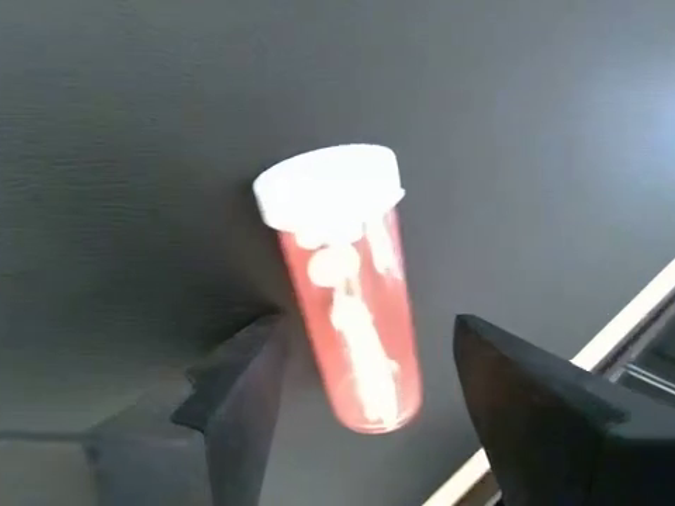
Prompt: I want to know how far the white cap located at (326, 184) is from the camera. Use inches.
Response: 3.5 inches.

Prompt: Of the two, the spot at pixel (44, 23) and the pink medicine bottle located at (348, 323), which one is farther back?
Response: The pink medicine bottle located at (348, 323).

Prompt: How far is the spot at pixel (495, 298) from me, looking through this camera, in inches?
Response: 5.8 inches.

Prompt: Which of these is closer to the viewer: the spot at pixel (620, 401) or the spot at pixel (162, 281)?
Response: The spot at pixel (620, 401).

